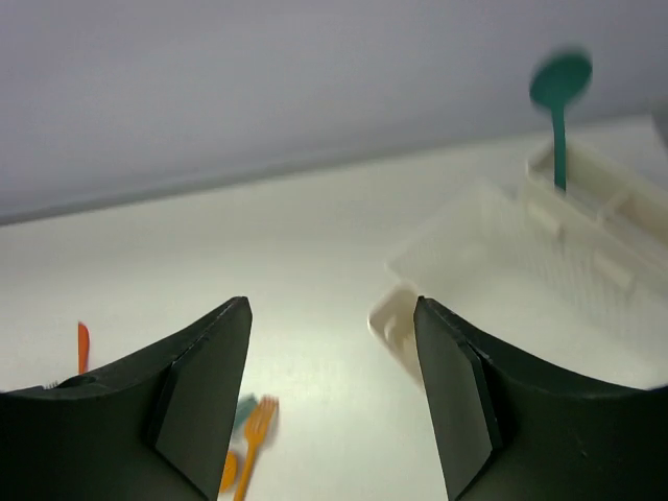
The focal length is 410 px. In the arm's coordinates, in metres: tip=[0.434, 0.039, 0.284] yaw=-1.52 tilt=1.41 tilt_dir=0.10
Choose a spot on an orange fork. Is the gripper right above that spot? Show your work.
Orange fork: at (258, 422)
Where the gripper would land: (416, 423)
Error right in the image ≈ -0.157 m
Error up in the image ≈ 0.006 m
Image right, in the arm's axes = (cos(yaw), sin(yaw)) = (cos(-1.52), sin(-1.52)) = (0.051, -0.999)
Image up, in the arm's axes = (-sin(yaw), cos(yaw)) = (0.999, 0.051)
Move = error right * image right + error up * image up = -0.157 * (0.051, -0.999) + 0.006 * (0.999, 0.051) = (-0.002, 0.157) m
Goal = tip + move = (0.434, 0.039) + (-0.002, 0.157) = (0.432, 0.196) m
Distance to move = sqrt((-0.002)^2 + 0.157^2) = 0.157 m
Lined up (within 0.02 m)? 0.157 >= 0.02, so no
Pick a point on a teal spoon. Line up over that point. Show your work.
Teal spoon: at (562, 78)
Where the gripper would land: (416, 423)
Error right in the image ≈ 0.140 m
Error up in the image ≈ 0.187 m
Image right, in the arm's axes = (cos(yaw), sin(yaw)) = (cos(-1.52), sin(-1.52)) = (0.051, -0.999)
Image up, in the arm's axes = (-sin(yaw), cos(yaw)) = (0.999, 0.051)
Move = error right * image right + error up * image up = 0.140 * (0.051, -0.999) + 0.187 * (0.999, 0.051) = (0.194, -0.130) m
Goal = tip + move = (0.434, 0.039) + (0.194, -0.130) = (0.628, -0.091) m
Distance to move = sqrt(0.194^2 + (-0.130)^2) = 0.234 m
Lined up already (within 0.02 m)? 0.234 >= 0.02, so no
